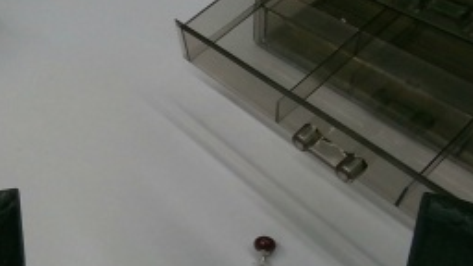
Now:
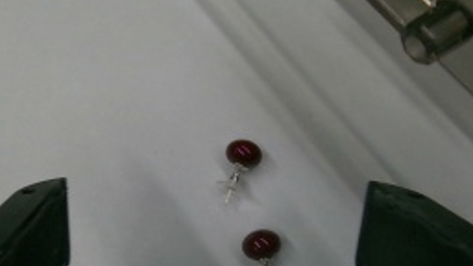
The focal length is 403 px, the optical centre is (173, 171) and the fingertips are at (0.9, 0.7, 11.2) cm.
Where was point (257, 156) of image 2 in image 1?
[273, 245]
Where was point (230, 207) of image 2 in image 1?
out of view
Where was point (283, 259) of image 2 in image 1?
out of view
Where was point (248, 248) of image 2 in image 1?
out of view
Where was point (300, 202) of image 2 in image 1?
out of view
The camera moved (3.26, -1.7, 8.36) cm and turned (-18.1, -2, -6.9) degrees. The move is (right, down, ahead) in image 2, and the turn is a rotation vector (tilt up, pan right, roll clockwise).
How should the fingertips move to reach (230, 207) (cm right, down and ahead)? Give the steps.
In image 1: out of view, so can't triangulate
Estimated depth ≈ 12.8 cm
Right of the camera = (x - centre x) × depth / focal length = (230 - 173) × 12.8 / 403 = 1.8 cm
Down from the camera = (y - centre y) × depth / focal length = (207 - 171) × 12.8 / 403 = 1.1 cm
Offset = (right, down, depth) - fingertips = (1.8, 1.1, 12.8) - (0.9, 0.7, 11.2) = (0.9, 0.4, 1.6) cm
Would closing now pinch that exact spot? maybe
